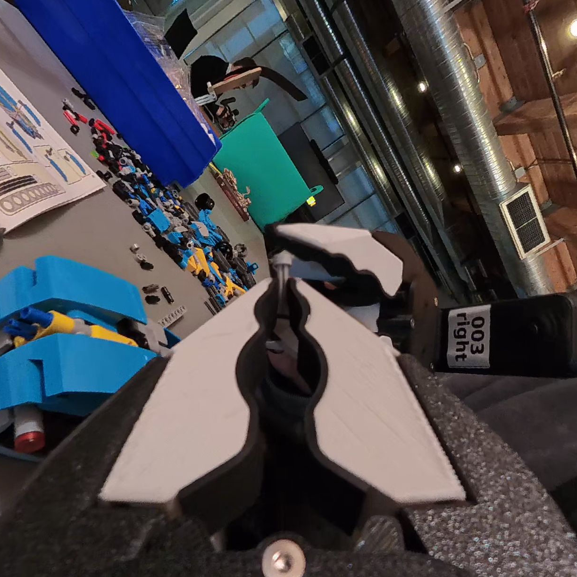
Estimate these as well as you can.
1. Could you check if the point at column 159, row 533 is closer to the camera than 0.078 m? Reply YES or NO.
YES
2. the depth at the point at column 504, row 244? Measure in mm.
Estimated at 4240 mm.
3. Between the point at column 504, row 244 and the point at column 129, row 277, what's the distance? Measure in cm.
About 468.4 cm apart.
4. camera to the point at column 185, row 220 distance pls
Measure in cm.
Maybe 54.9 cm.
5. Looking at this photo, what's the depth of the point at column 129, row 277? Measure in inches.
Maybe 12.3 in.
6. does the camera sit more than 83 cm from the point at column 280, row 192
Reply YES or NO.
YES
